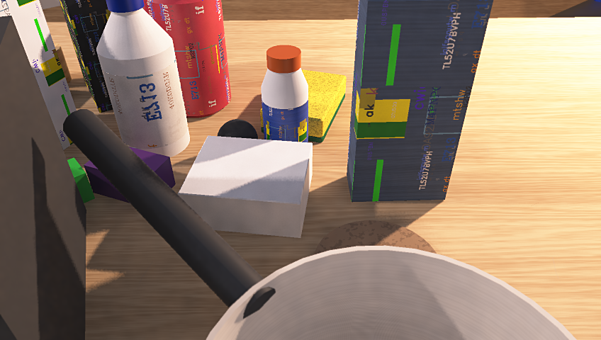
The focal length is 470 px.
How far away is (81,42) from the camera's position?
486mm

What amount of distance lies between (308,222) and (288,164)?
0.05 metres

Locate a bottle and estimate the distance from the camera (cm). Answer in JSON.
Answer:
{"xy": [285, 95], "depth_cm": 40.6}

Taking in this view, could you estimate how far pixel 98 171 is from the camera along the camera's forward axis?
1.323ft

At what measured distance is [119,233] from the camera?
15.11 inches

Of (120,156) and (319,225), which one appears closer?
(120,156)

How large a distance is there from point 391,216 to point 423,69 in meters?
0.13

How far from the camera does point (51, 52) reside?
1.436 feet

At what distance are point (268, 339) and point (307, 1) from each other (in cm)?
278.2

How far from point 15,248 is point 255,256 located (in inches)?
7.00

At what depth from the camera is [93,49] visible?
1.626 feet

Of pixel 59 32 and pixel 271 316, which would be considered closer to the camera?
pixel 271 316

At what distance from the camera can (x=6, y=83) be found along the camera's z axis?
260mm

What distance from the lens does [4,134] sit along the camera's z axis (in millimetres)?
239

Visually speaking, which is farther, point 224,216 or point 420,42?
point 224,216

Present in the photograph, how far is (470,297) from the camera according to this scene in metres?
0.24

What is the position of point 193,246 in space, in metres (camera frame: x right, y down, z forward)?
(-0.054, 0.039, 0.237)

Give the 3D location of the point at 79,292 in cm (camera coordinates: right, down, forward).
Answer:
(-15.1, 8.4, 32.0)

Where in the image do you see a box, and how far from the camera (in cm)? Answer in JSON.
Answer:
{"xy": [251, 185], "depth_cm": 37.3}
